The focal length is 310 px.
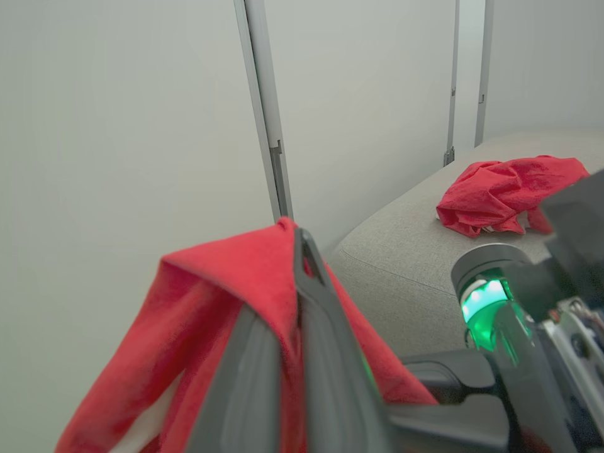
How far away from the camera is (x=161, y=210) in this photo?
1.819 ft

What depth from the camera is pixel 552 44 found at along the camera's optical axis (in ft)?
3.429

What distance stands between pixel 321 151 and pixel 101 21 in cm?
55.1

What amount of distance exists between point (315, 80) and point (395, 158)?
1.663 feet

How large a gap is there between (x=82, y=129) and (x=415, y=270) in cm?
54.2

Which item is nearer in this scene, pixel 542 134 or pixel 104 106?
pixel 104 106

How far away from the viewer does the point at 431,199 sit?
0.639 metres

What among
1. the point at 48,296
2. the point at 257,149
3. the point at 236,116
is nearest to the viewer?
the point at 48,296

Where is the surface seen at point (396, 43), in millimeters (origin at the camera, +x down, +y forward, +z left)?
(-596, 974, -304)

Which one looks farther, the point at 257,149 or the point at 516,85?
the point at 516,85

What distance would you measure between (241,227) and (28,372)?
435mm

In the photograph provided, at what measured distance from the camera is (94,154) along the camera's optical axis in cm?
45.8

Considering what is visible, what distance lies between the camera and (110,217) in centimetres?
49.4

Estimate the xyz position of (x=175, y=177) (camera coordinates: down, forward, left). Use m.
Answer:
(-0.090, 0.561, 0.235)

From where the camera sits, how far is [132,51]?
464 millimetres

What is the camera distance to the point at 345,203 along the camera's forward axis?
98.6 cm

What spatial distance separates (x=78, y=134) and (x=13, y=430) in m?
0.468

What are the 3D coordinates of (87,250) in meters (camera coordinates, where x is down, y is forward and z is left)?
(0.038, 0.480, 0.342)

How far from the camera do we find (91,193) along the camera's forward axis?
0.467m

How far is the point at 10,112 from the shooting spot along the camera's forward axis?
37.5cm

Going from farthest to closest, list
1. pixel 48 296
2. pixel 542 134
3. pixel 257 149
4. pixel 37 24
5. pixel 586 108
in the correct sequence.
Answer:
pixel 586 108, pixel 542 134, pixel 257 149, pixel 48 296, pixel 37 24

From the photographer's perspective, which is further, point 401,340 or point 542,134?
point 542,134

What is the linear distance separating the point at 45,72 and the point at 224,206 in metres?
0.361
